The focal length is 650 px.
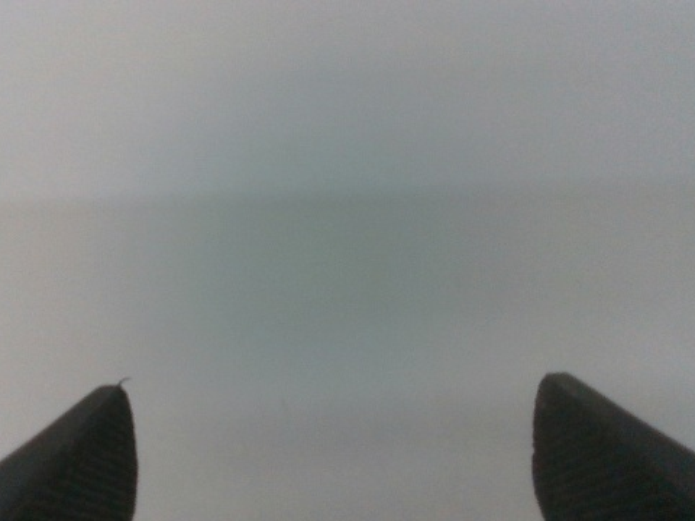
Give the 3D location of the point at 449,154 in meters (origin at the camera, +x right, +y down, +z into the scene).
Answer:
(0.098, -0.102, 0.635)

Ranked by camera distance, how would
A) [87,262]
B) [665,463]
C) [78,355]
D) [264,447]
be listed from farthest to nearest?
[87,262] > [78,355] > [264,447] > [665,463]

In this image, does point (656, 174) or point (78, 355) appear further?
point (656, 174)

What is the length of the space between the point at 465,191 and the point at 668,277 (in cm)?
19.8

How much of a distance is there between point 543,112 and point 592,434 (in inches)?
22.56

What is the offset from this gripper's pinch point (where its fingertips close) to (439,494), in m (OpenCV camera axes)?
(0.051, 0.096, 0.236)

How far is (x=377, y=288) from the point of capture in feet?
1.711

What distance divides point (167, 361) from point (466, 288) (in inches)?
9.43

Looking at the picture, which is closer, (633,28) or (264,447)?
(264,447)

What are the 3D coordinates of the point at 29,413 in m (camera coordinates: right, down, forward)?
(-0.192, 0.092, 0.389)

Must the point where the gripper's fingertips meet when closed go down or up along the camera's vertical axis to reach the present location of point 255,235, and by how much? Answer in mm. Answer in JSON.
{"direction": "up", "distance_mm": 52}

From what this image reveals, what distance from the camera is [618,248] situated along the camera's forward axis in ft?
1.937

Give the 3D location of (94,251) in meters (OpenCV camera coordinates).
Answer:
(-0.214, -0.008, 0.548)

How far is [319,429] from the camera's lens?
1.280 feet

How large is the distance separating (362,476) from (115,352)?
193 mm

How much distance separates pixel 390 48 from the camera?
568mm

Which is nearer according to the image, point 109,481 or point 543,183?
point 109,481

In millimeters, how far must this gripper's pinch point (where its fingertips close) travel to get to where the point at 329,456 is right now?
267

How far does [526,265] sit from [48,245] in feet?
1.336

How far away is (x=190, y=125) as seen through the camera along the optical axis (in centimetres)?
58.0

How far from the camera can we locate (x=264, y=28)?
0.542 meters

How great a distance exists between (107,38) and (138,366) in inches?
10.87

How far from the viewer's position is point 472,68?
59.0 centimetres

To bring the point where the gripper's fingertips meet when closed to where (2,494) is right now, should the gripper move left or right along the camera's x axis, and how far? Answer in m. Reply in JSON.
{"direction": "left", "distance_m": 0.041}

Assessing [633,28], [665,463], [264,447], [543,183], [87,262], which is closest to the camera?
[665,463]

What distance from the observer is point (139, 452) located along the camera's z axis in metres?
0.368

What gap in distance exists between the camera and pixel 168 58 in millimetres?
544
